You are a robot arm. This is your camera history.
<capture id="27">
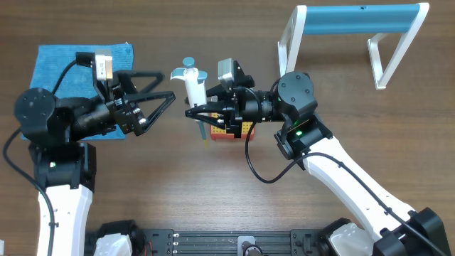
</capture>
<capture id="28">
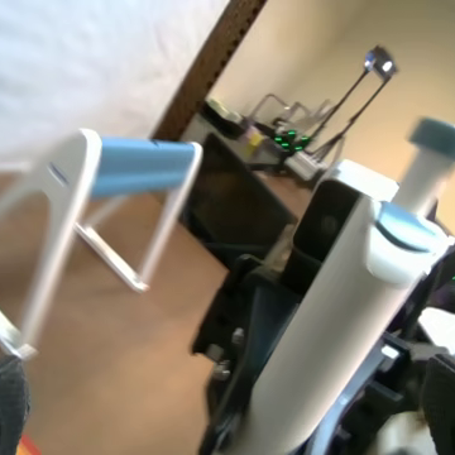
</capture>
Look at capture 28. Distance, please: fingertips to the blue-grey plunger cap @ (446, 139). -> approximately 8.8 centimetres
